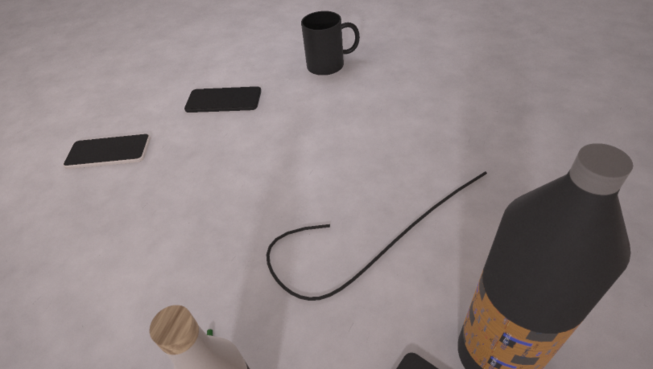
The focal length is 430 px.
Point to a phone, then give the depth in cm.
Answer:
(107, 151), 78.1 cm

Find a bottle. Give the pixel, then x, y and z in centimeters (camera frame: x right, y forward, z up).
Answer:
[547, 268], at (15.3, 30.0, -5.8)

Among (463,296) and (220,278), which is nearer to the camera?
(463,296)

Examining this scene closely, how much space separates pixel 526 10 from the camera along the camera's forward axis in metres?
1.02

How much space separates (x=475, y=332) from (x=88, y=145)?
731 mm

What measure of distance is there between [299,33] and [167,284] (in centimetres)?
68.7

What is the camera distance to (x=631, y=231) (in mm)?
591

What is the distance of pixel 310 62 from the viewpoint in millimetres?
894

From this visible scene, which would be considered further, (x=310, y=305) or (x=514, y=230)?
(x=310, y=305)

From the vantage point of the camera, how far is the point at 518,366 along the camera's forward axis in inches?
16.13

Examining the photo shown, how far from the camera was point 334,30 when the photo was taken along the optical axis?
84.0cm

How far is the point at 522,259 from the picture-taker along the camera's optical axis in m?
0.31

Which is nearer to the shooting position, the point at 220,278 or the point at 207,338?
the point at 207,338

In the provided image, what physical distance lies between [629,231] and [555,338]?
327 millimetres

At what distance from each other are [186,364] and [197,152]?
0.51 meters

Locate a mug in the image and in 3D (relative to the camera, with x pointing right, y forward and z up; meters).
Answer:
(325, 42), at (-0.002, 0.848, 0.281)

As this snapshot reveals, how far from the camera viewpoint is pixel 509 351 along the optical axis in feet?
1.30

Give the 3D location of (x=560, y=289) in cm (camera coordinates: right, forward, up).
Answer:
(16.4, 30.4, -7.4)

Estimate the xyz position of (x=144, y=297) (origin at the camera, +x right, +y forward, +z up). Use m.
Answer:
(-0.248, 0.580, -0.154)

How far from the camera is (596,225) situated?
0.28m
